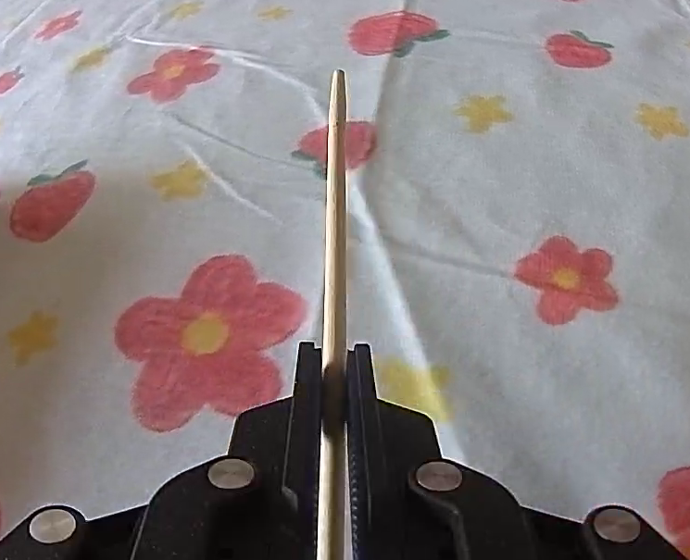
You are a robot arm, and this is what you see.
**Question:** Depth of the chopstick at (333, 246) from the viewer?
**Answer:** 14.7 cm from the camera.

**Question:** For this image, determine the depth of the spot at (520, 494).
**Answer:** 14.2 cm from the camera.

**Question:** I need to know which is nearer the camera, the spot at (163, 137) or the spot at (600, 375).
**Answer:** The spot at (600, 375) is the nearer one.

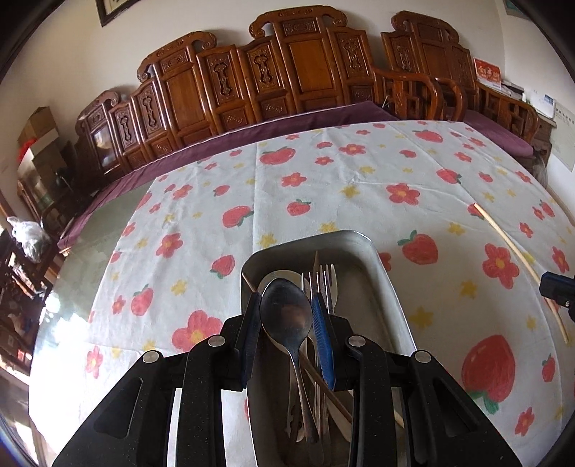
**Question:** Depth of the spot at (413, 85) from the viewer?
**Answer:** 57.9 cm from the camera.

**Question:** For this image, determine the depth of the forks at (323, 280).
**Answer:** 19.5 cm from the camera.

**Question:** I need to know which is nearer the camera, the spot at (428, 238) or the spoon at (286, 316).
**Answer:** The spoon at (286, 316) is the nearer one.

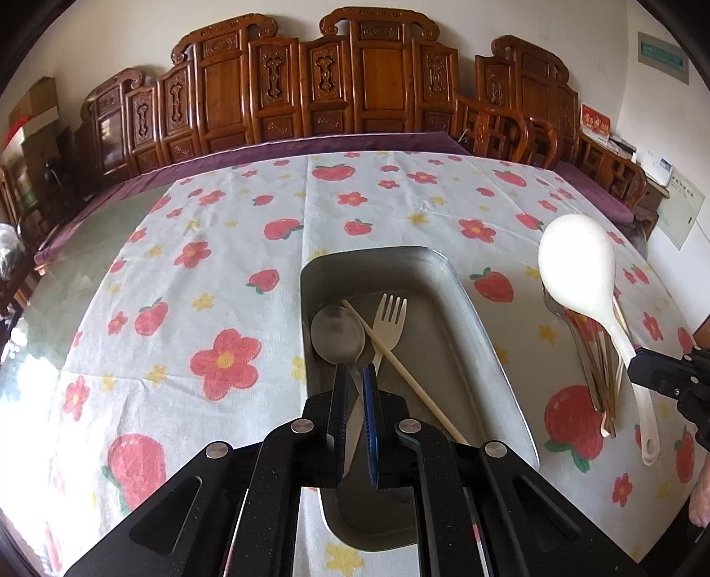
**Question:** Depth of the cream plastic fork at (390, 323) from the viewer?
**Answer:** 22.8 cm from the camera.

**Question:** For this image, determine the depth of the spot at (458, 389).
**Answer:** 19.7 cm from the camera.

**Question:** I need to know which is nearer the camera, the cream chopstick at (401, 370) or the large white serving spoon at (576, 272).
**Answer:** The large white serving spoon is the nearer one.

